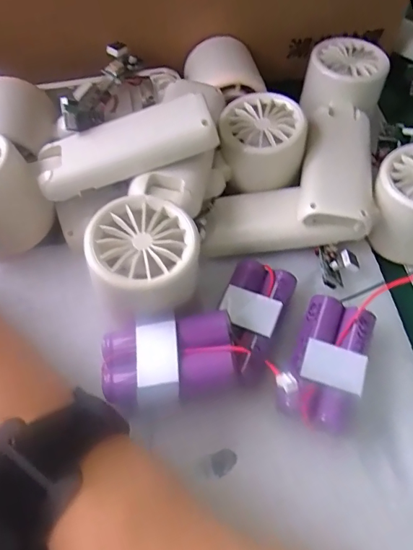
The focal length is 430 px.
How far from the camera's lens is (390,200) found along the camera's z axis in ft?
0.831

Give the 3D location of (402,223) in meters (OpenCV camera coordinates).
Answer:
(0.117, -0.031, 0.257)

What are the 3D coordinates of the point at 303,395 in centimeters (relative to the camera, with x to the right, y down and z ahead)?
(4.8, 6.0, 21.2)

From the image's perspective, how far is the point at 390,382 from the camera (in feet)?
0.736

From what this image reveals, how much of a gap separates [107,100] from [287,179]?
128 millimetres

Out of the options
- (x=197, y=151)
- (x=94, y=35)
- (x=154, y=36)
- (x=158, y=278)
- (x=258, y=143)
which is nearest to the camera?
(x=158, y=278)

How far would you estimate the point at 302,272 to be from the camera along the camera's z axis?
26.3 centimetres

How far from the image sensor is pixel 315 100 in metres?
0.310

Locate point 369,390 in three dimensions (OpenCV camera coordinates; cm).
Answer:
(8.3, 5.9, 22.0)

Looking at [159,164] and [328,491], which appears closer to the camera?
[328,491]

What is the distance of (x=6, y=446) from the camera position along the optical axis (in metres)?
0.144

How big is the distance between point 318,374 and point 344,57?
0.232 meters

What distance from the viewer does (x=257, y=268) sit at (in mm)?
247

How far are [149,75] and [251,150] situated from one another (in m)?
0.110

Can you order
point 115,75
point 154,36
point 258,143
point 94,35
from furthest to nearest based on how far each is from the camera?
point 154,36
point 94,35
point 115,75
point 258,143

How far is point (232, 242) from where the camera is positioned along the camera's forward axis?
26.4 centimetres

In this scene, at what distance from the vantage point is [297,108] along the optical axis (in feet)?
0.894

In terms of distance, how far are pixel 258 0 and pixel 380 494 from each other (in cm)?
47.1

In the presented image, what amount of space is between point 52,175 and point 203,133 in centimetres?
8.8

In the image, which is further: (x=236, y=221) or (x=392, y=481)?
(x=236, y=221)

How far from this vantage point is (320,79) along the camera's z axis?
306 mm

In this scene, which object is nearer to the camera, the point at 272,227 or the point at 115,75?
the point at 272,227

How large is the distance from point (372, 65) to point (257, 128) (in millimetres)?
113
